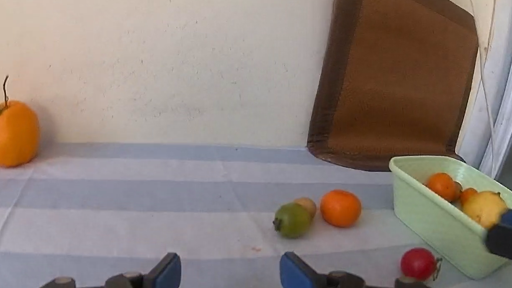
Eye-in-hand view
I want to know how far the green fruit located at column 291, row 219 is from the camera. Round it. 24 centimeters, roughly.
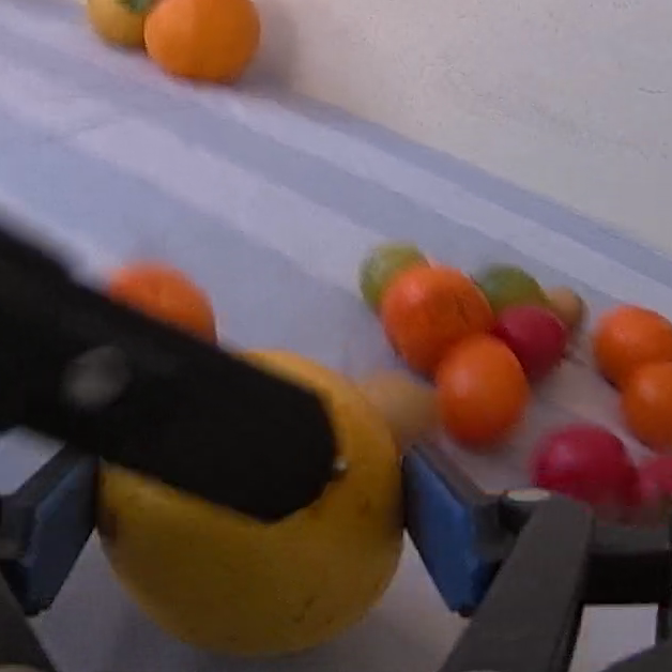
I want to know how far the orange located at column 433, row 304 is from the camera. Round it. 26 centimeters, roughly.
